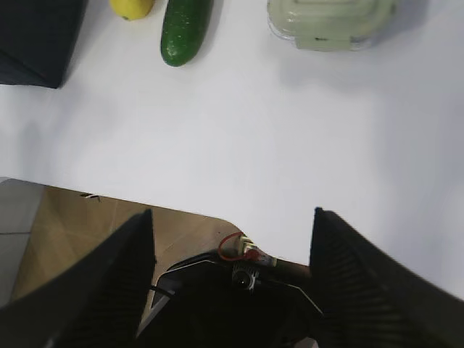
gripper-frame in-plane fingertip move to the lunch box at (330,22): Right: 0.084 m, up: 0.056 m
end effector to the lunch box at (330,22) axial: 0.204 m
